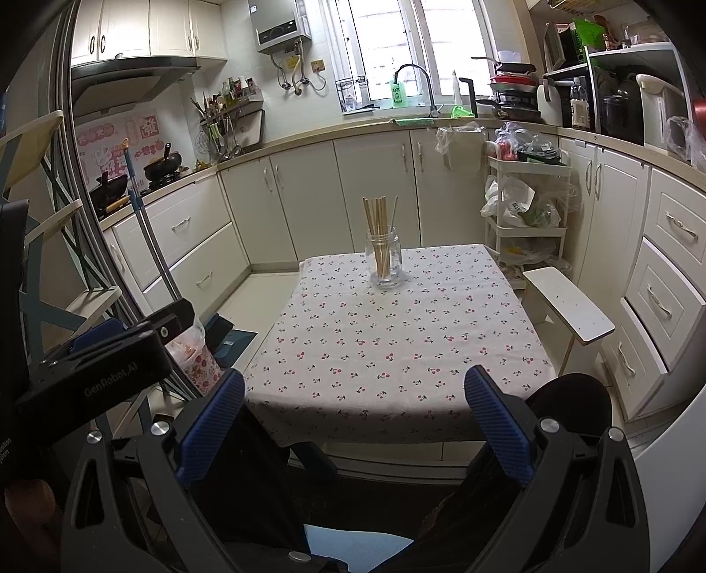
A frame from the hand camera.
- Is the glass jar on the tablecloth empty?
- No, the jar has several thin sticks standing in it.
- How far away from the viewer does the surface at column 156, row 298 sit, in cm?
- 103.3 centimetres
- Along the viewing direction, how far away is the white stool at column 568, row 303, in cm?
- 66.8 centimetres
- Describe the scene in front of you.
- You are facing a kitchen with white cabinets running around the walls and a bright window at the back. In front of your gripper is a table covered with a white cloth with a small red floral pattern, holding a glass jar of thin sticks. Pans, bottles and other kitchen items are on the counters, and a white shelf cart filled with bags stands behind the table on the right.
